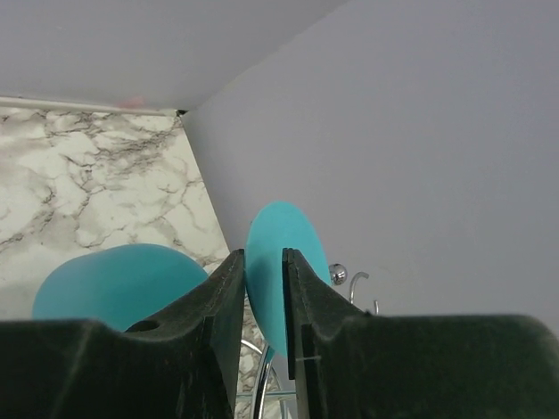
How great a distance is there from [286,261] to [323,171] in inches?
13.54

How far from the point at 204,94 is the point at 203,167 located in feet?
0.356

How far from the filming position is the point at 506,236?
1.180ft

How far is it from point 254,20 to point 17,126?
0.872ft

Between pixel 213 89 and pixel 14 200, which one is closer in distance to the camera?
pixel 14 200

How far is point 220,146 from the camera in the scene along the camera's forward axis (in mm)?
542

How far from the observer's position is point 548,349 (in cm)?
3.1

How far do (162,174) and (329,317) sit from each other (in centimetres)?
42.9

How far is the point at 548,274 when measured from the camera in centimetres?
34.5

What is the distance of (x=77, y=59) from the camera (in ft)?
1.107

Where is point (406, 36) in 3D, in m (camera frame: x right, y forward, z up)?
(0.140, 0.381, 0.191)

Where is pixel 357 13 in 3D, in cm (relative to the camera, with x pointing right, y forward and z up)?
(9.0, 40.5, 22.8)

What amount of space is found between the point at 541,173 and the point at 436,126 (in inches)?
4.33

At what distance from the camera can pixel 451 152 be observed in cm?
37.6

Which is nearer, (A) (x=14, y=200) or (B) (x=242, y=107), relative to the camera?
(A) (x=14, y=200)

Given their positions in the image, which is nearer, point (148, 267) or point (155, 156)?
point (148, 267)

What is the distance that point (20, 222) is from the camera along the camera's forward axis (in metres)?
0.315

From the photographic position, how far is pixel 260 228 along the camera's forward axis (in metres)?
0.161

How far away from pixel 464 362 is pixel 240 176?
0.510 metres

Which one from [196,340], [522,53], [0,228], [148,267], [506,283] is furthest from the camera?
[506,283]

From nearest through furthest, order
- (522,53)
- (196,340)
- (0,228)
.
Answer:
(196,340) → (0,228) → (522,53)

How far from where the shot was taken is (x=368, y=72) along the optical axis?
0.409 meters

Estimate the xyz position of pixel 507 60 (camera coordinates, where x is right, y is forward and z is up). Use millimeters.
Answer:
(223, 337, 146)
